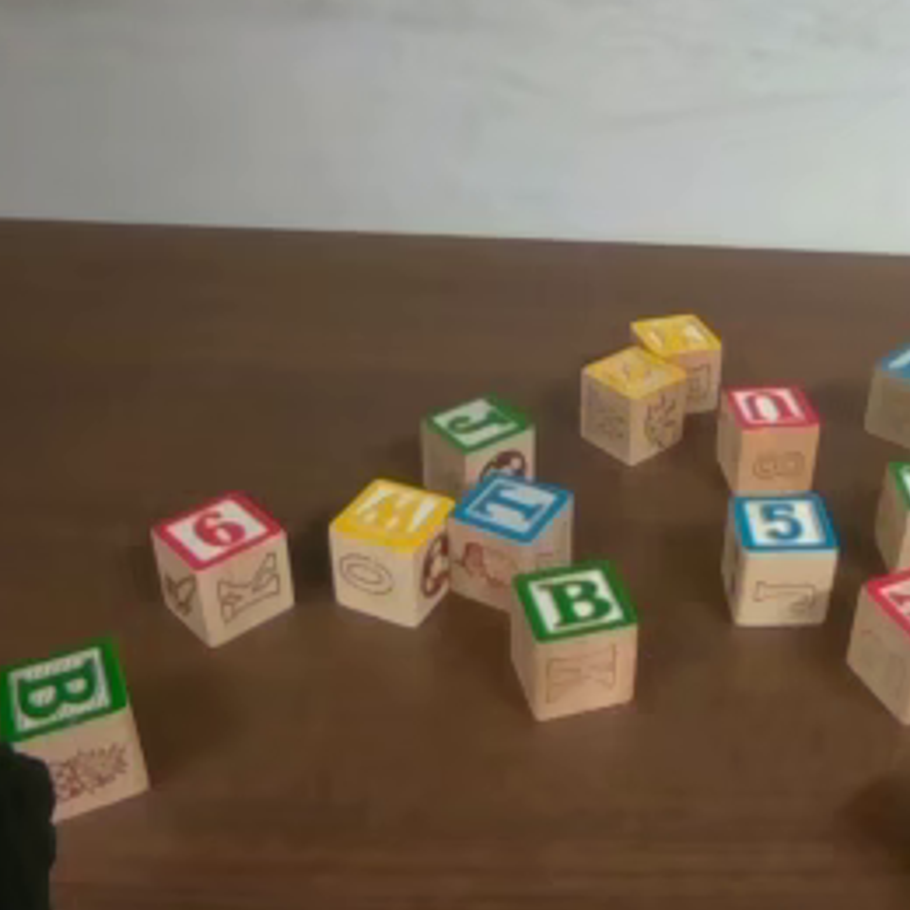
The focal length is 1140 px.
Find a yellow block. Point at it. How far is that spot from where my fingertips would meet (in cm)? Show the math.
Where the fingertips would meet: at (599, 796), depth ≈ 9.5 cm
Yellow block: at (393, 516), depth ≈ 35.6 cm
Forward = object depth - fingertip depth = 35.6 - 9.5 = 26.1 cm
Right of the fingertips ≈ -6.7 cm
Down from the fingertips ≈ 0.4 cm
Total distance = sqrt(forward^2 + right^2 + down^2) = sqrt(26.1^2 + (-6.7)^2 + 0.4^2) = 26.9 cm
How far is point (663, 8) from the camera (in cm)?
56.6
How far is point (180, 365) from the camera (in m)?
0.496
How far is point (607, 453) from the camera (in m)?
0.446
